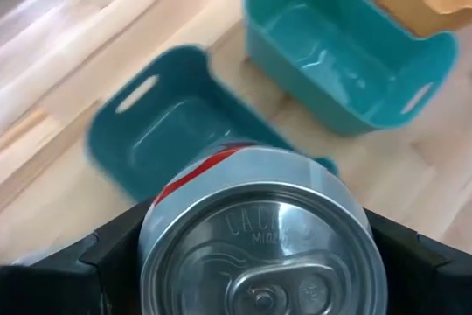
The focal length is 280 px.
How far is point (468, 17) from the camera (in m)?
0.310
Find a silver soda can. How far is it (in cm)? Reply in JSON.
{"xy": [258, 246], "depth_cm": 6.9}
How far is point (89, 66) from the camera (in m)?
0.337
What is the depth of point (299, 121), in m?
0.342
